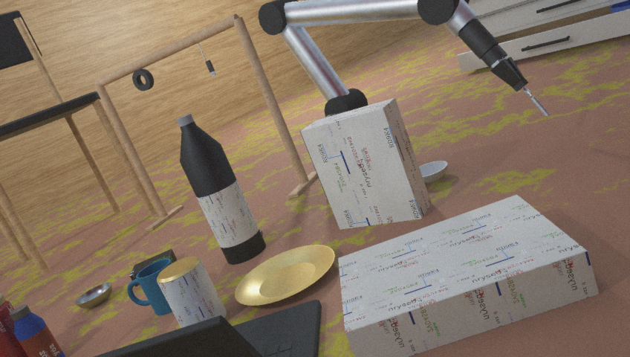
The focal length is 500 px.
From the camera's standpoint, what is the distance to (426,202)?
3.022 feet

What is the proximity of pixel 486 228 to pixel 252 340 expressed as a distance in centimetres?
34.9

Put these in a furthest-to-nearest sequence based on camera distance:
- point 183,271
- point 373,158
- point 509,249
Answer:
point 373,158, point 183,271, point 509,249

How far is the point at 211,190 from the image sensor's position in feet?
3.219

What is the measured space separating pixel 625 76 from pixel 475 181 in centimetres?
56.1

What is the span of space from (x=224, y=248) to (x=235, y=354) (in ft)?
2.000

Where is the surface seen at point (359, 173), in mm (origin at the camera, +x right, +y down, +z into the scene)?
(81, -9, 913)

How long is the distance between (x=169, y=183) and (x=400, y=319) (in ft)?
6.212

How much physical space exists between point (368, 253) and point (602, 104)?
0.712 m

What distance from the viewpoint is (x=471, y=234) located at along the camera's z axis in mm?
652

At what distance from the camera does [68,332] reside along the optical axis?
103.0 cm

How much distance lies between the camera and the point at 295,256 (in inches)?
36.32

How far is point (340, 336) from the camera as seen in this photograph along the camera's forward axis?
65.0cm

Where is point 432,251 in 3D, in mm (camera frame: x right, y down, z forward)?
(151, 93, 651)

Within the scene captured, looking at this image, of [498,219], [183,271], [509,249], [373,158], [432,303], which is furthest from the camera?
[373,158]

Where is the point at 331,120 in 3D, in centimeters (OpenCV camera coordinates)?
(3.0, -10.4, 91.0)

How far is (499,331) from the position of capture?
54.6 cm

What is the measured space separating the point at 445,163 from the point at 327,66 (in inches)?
15.45

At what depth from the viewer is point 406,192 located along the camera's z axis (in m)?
0.883

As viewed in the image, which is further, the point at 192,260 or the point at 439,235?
the point at 192,260

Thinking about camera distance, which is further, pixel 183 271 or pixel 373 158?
pixel 373 158

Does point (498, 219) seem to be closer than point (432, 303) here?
No

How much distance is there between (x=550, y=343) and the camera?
50.0 cm
